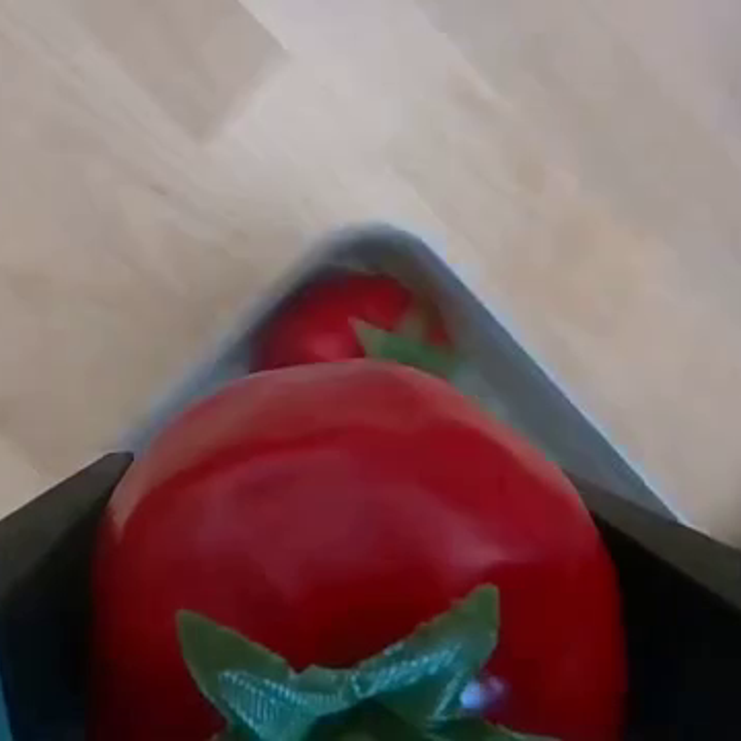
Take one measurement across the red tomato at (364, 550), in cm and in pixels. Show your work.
Real span: about 5.7 cm
Endpoints: (97, 550), (604, 550)
Span in the image = 604 - 97 = 507 px
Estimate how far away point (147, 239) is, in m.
0.262
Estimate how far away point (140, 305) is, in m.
0.266
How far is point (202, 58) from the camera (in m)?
0.248
